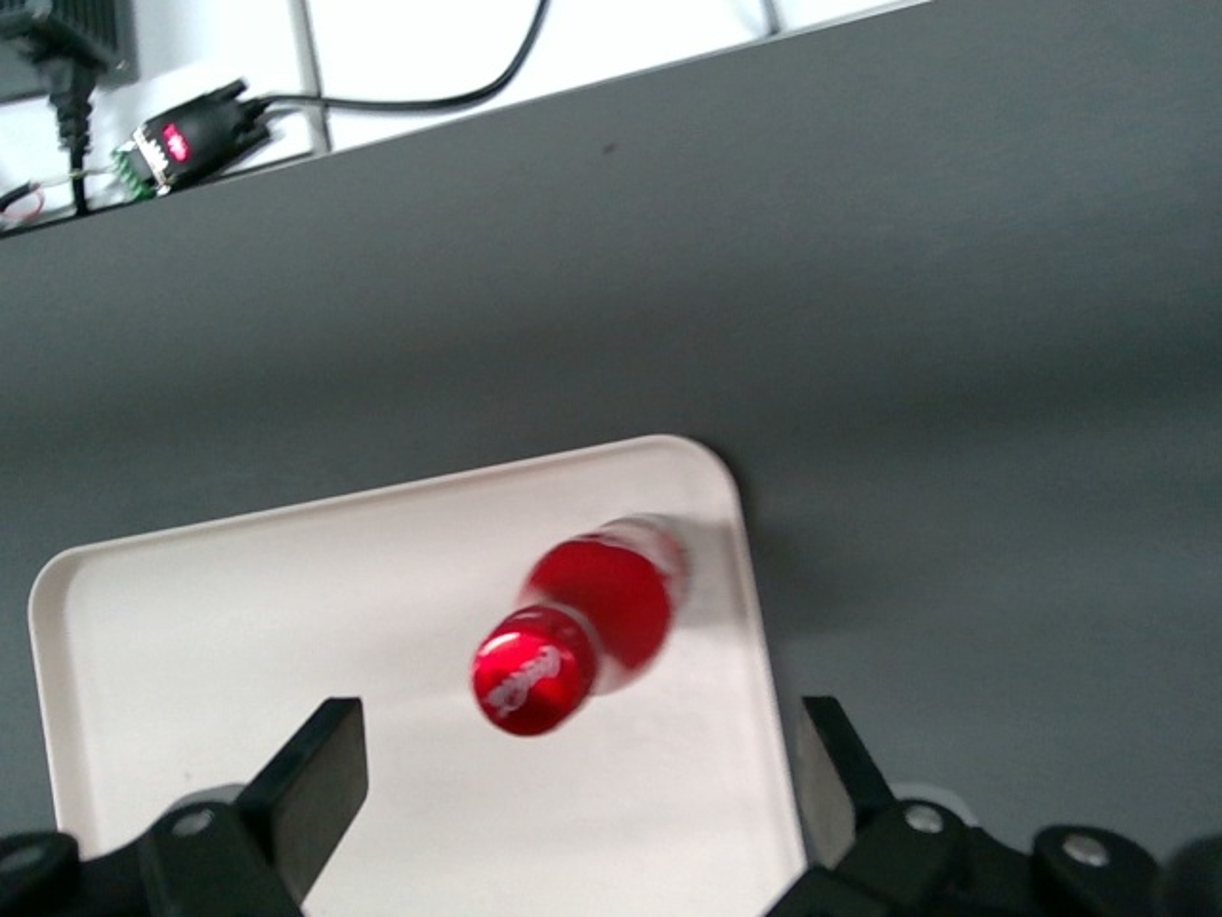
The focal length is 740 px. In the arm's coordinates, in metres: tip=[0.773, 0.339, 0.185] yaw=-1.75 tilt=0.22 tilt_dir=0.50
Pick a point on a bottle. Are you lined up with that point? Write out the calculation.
Bottle: at (600, 600)
Spot straight below the gripper: (626, 637)
Offset right in the image ≈ -0.008 m
Offset up in the image ≈ 0.012 m
Image right, in the arm's axes = (cos(yaw), sin(yaw)) = (cos(-1.75), sin(-1.75)) = (-0.178, -0.984)
Image up, in the arm's axes = (-sin(yaw), cos(yaw)) = (0.984, -0.178)
Move = offset right * image right + offset up * image up = -0.008 * (-0.178, -0.984) + 0.012 * (0.984, -0.178) = (0.013, 0.006) m
New position = tip + move = (0.773, 0.339) + (0.013, 0.006) = (0.786, 0.345) m
Length of the move = sqrt(0.013^2 + 0.006^2) = 0.014 m
Lined up (within 0.02 m)? 0.014 < 0.02, so yes
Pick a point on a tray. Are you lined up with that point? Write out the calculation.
Tray: at (188, 644)
Spot straight below the gripper: (626, 637)
Offset right in the image ≈ -0.248 m
Offset up in the image ≈ -0.030 m
Image right, in the arm's axes = (cos(yaw), sin(yaw)) = (cos(-1.75), sin(-1.75)) = (-0.178, -0.984)
Image up, in the arm's axes = (-sin(yaw), cos(yaw)) = (0.984, -0.178)
Move = offset right * image right + offset up * image up = -0.248 * (-0.178, -0.984) + (-0.030) * (0.984, -0.178) = (0.015, 0.249) m
New position = tip + move = (0.773, 0.339) + (0.015, 0.249) = (0.788, 0.588) m
Length of the move = sqrt(0.015^2 + 0.249^2) = 0.249 m
Lined up (within 0.02 m)? 0.249 >= 0.02, so no
